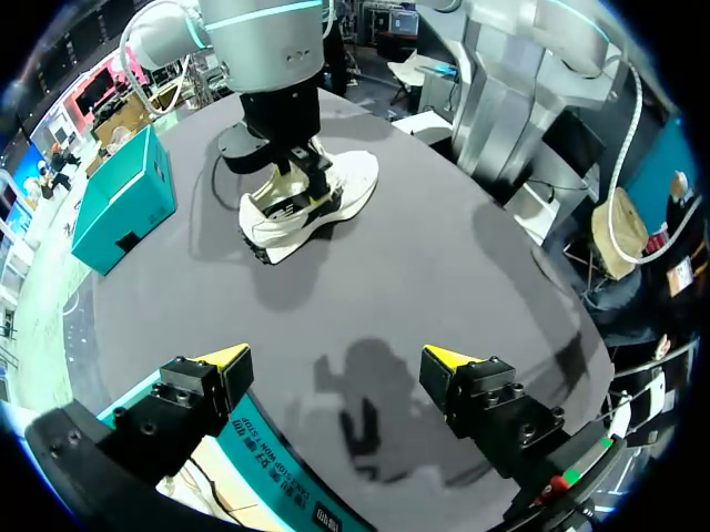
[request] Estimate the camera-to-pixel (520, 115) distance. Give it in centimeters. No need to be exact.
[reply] 46
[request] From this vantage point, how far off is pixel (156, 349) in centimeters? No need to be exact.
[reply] 31
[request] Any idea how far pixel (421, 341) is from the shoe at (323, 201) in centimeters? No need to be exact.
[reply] 26
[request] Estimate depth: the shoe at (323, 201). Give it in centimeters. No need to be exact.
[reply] 35
